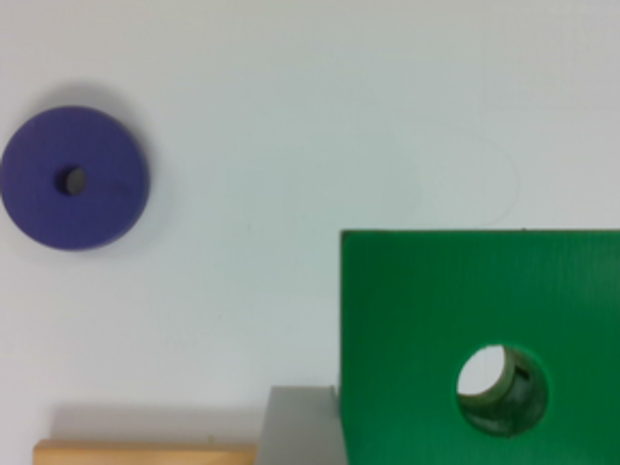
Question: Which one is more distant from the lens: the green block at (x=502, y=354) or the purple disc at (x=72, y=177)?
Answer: The purple disc is further away.

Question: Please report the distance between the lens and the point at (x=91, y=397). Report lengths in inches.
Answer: 14.7 inches from the camera.

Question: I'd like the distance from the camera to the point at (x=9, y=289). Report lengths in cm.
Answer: It's 37.2 centimeters away.

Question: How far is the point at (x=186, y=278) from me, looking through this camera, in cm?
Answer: The depth is 37.2 centimeters.

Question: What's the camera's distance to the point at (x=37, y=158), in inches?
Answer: About 14.1 inches from the camera.

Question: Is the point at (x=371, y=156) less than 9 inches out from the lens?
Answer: nope

